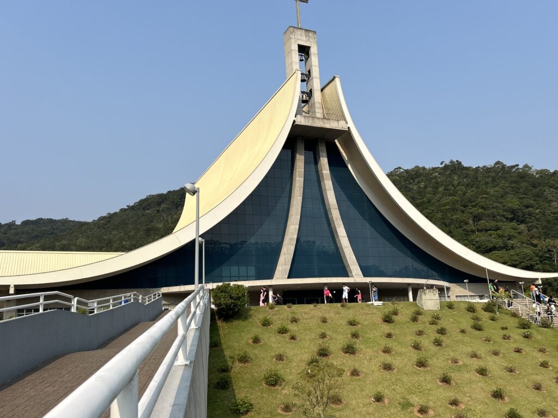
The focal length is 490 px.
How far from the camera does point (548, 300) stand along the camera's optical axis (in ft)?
76.5

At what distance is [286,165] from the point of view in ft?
101

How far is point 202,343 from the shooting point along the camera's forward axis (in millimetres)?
8039

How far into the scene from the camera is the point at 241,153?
36344 mm

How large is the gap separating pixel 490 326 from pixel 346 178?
13.9 m

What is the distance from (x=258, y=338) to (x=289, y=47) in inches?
889

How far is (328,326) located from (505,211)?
5339 cm

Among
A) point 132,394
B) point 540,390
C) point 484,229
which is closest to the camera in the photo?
point 132,394

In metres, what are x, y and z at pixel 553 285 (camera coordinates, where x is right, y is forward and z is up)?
(25.51, 45.44, -7.12)

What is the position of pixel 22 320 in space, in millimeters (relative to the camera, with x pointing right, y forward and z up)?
(-3959, 7547, -1721)

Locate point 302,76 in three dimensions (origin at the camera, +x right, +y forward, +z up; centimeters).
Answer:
(160, 3378, 917)

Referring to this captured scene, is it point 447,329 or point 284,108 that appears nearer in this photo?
point 447,329

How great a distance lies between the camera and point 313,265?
2870cm

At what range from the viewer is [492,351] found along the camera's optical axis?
17.6 metres

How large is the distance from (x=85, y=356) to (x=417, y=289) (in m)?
26.7

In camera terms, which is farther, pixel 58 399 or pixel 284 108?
pixel 284 108

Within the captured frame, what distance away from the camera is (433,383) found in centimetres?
1495

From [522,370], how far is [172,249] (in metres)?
17.0

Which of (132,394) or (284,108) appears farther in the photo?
(284,108)

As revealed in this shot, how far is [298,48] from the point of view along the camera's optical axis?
3409 cm

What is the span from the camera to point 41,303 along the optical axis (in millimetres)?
8867

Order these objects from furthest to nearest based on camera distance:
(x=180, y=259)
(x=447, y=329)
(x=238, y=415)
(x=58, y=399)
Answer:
(x=180, y=259)
(x=447, y=329)
(x=238, y=415)
(x=58, y=399)

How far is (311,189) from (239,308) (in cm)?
1262
